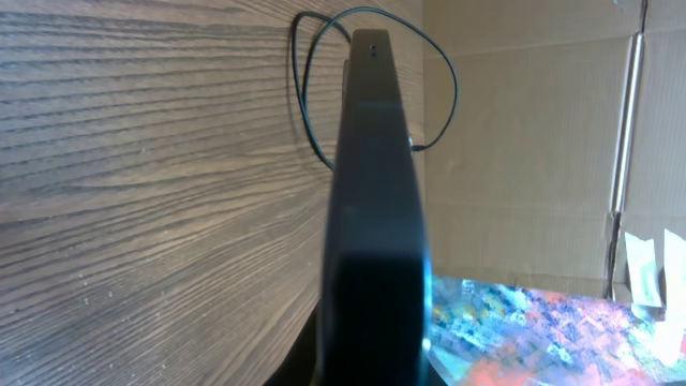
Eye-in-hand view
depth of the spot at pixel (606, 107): 757 mm.
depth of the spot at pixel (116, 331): 207 mm.
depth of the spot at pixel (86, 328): 192 mm.
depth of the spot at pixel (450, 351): 1058 mm.
